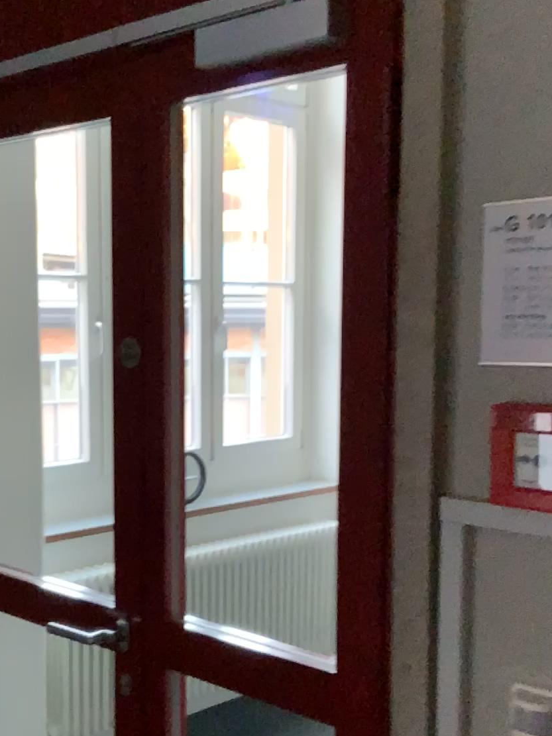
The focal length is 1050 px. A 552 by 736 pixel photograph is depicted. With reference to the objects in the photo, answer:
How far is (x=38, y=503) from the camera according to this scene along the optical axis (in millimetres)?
3508

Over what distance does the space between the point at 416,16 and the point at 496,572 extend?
2.50 feet

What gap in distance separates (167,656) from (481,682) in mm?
671

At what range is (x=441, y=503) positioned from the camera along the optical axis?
146 cm

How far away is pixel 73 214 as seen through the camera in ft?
13.8

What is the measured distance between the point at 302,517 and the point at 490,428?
3.33 m

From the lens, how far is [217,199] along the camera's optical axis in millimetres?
4761

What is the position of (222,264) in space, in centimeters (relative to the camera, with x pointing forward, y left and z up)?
(475, 24, 46)

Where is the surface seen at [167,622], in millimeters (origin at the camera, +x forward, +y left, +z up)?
(1952, 203, -479)

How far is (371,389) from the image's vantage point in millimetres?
1635

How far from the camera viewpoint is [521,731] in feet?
4.66

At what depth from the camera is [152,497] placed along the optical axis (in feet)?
6.41

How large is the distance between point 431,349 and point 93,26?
102 cm

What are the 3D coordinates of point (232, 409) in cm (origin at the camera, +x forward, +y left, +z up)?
(488, 20, -19)

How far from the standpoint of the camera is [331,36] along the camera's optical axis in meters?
1.64

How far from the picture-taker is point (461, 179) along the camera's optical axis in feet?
4.76
